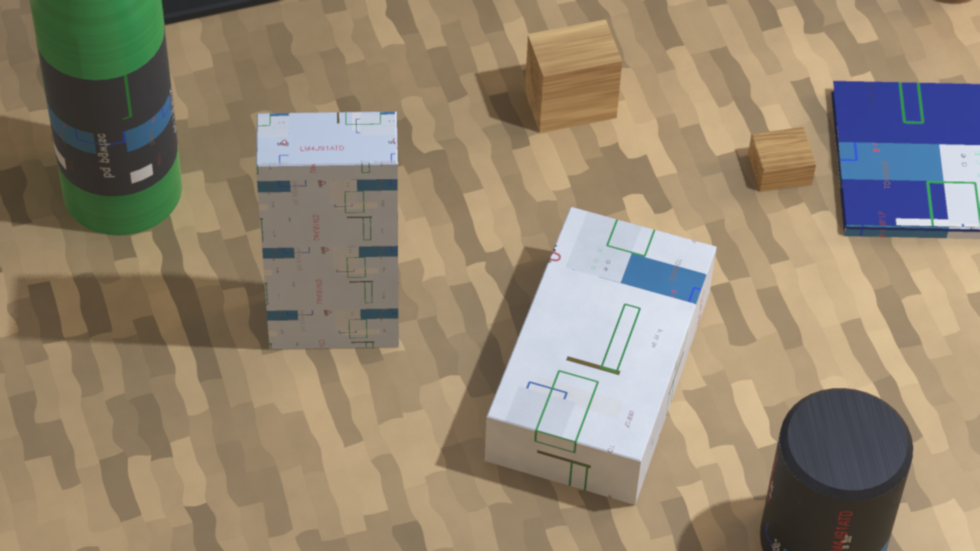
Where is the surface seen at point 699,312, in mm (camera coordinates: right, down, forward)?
(128, 23, 1611)

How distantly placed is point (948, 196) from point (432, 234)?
1.082ft

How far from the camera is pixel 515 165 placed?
66.88 inches

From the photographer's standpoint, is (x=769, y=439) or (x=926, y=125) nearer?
(x=769, y=439)

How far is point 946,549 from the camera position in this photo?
1.535 metres

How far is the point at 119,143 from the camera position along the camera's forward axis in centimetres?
158.5

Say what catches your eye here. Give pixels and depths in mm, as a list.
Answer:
- block [573,76]: 1678 mm

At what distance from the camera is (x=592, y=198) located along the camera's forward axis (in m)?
1.684

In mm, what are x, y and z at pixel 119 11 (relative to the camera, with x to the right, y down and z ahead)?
(-212, -151, 1504)

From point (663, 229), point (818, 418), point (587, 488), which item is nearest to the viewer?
point (818, 418)

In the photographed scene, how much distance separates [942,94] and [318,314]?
45.0cm

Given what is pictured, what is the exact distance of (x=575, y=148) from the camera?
1.708m

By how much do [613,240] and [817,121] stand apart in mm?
204

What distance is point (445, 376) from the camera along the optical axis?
5.247 ft

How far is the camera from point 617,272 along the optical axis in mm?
1588

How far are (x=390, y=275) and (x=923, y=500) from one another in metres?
0.343

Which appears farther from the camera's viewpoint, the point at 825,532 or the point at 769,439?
the point at 769,439

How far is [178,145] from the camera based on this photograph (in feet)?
5.583
